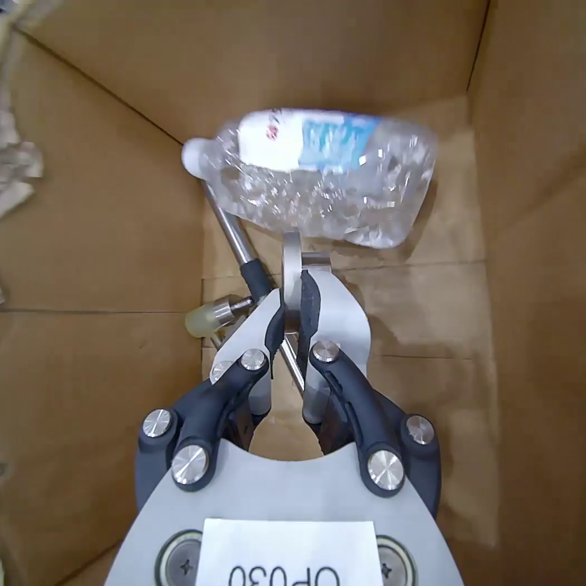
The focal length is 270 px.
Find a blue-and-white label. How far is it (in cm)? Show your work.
Position in the image: (304, 141)
Edge pixels: (307, 170), (308, 110)
Span in the image = sqrt((308 - 307)**2 + (170 - 110)**2) = 60 px
Actual span ~ 3.4 cm
Depth = focal length * actual span / span in the image = 270 * 3.4 / 60 = 15.3 cm
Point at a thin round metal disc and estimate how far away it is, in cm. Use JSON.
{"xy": [289, 262], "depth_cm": 12.1}
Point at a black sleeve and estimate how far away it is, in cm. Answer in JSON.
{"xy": [256, 278], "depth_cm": 20.4}
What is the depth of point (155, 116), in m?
0.186
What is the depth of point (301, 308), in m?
0.113
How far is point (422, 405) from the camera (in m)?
0.167
